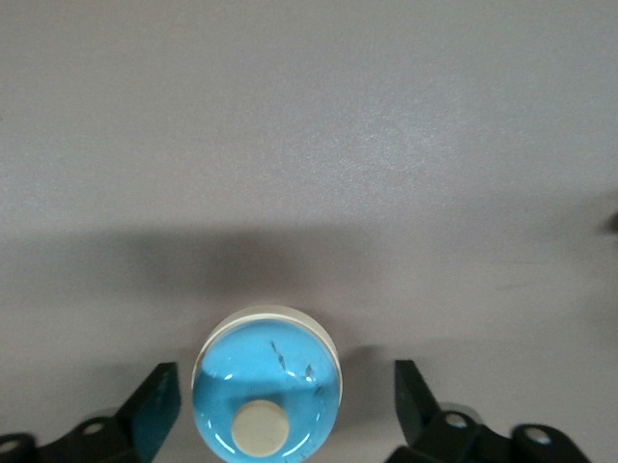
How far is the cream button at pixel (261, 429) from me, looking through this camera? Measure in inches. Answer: 4.8 in.
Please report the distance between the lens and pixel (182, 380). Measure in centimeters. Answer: 16.1 cm.
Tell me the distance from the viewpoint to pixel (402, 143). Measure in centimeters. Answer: 15.5 cm.
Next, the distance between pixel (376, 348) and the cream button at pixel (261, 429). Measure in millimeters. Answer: 61 mm.
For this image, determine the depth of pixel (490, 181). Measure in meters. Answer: 0.158 m.
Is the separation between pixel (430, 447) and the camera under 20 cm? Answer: Yes.
